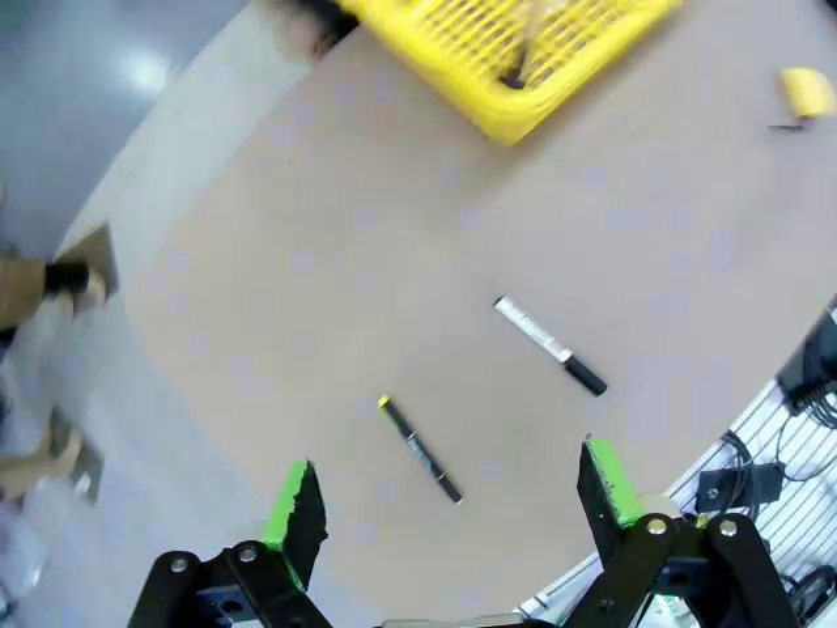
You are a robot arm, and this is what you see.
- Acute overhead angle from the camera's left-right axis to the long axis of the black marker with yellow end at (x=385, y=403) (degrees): 54
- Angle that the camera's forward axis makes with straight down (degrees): 9
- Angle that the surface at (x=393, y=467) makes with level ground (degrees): 0
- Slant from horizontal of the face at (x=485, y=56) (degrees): 2
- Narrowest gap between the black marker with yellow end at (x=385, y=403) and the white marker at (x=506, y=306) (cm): 13.7
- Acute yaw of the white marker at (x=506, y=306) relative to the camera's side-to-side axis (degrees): 40
